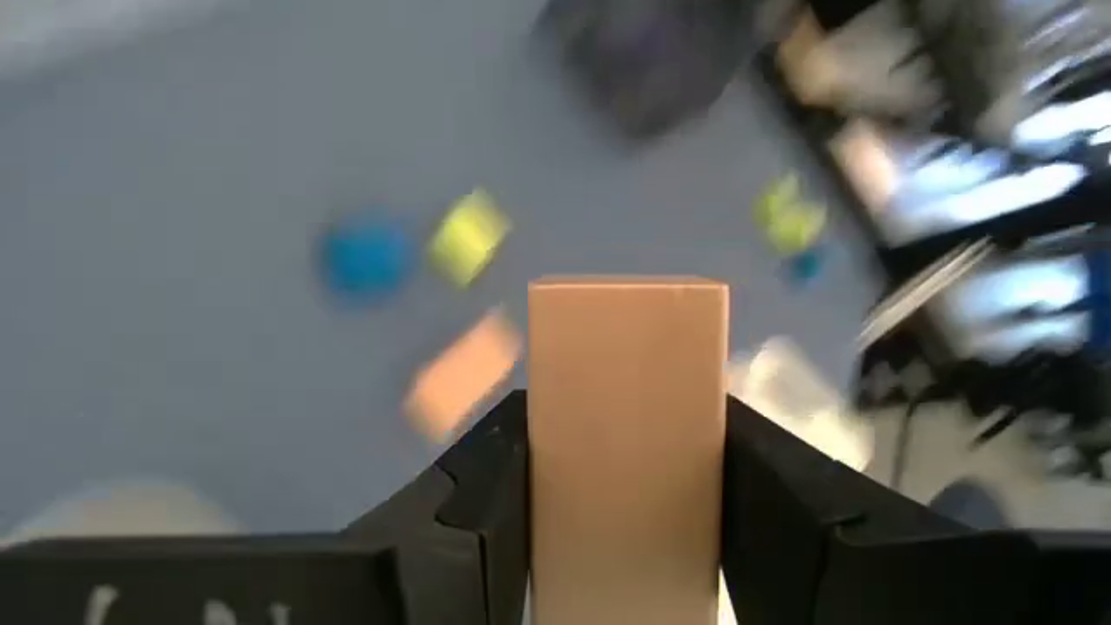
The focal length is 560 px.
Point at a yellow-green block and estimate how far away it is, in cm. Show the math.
Pixel: (473, 231)
Opposite edges: (446, 216), (492, 256)
Apparent span = sqrt((492 - 446)^2 + (256 - 216)^2) = 61 px
Actual span: about 3.2 cm
Distance from the camera = focal length * actual span / apparent span = 560 * 3.2 / 61 = 29.4 cm
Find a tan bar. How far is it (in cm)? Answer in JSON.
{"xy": [627, 332], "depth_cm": 8.1}
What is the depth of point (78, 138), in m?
0.214
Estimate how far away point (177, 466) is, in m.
0.212
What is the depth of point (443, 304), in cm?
29.7
